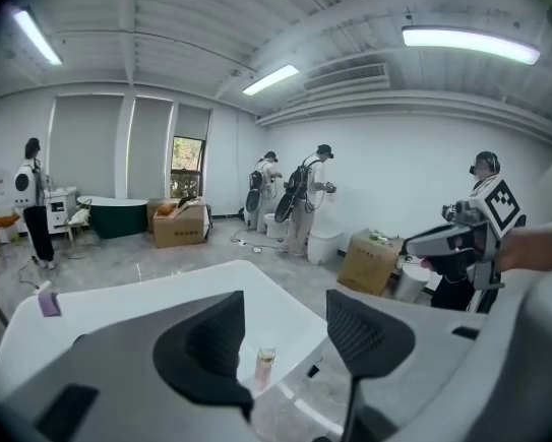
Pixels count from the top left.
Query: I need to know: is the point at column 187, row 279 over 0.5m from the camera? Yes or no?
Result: Yes.
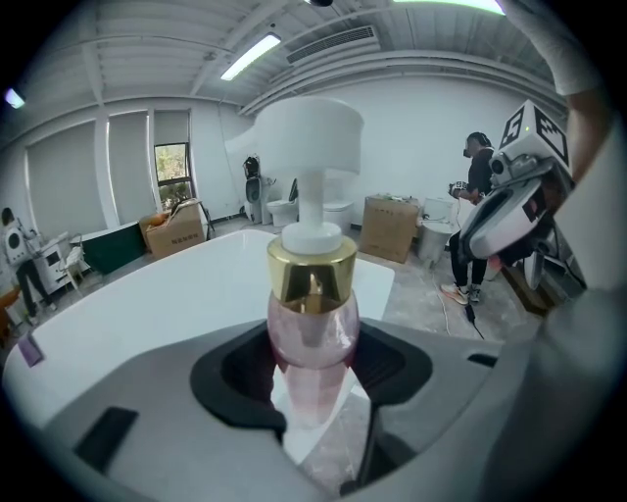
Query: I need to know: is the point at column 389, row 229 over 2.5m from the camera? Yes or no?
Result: No.
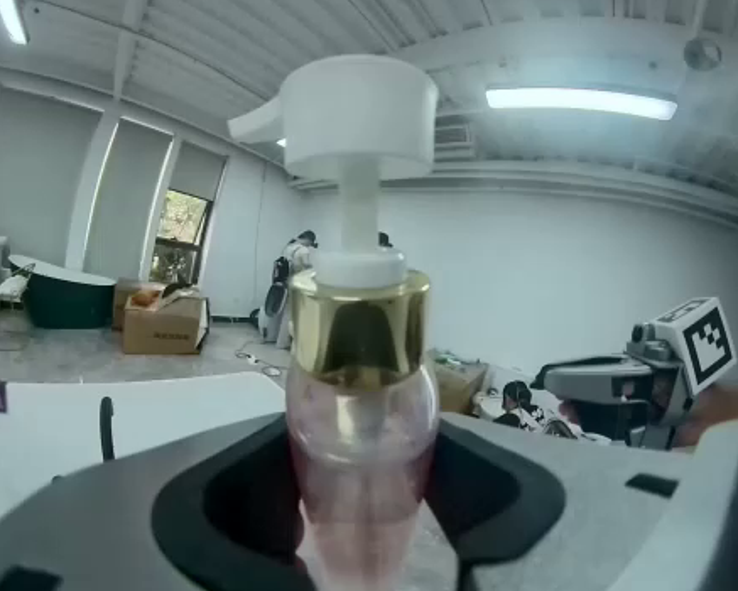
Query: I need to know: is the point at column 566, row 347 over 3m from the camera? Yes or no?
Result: No.
